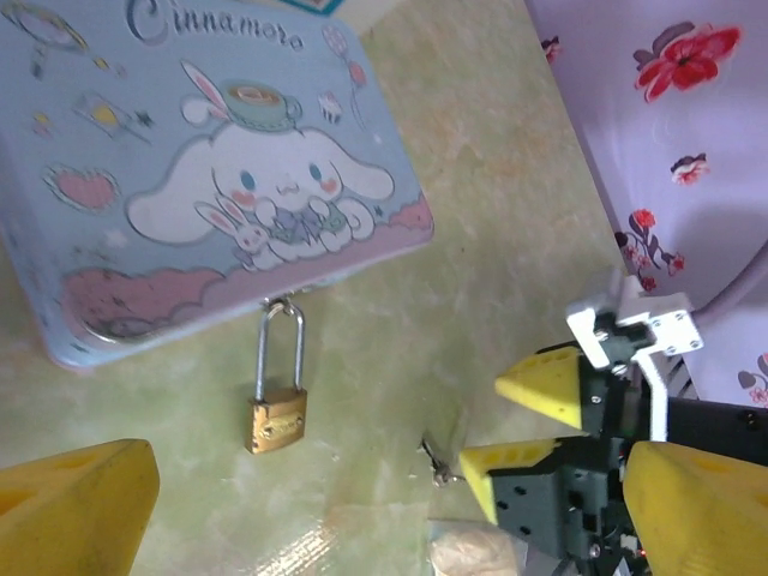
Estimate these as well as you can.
Which side of the fingers is the padlock at (x=276, y=418) on, and how far over? Answer in a sentence.
Answer: My estimate is 5.4 cm to the left.
How far into the scene is the padlock at (x=276, y=418), counting from the camera? Answer in a sentence.
Answer: That's 22.4 cm.
